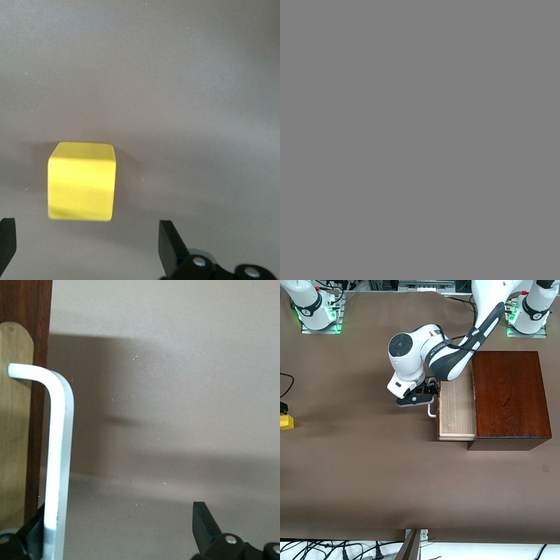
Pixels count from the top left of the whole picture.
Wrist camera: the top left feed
Q: how to center the jaws on the block located at column 82, row 180? left or right, up or down, how much
Measure in cm. Roughly is fine.
A: left by 1; up by 3
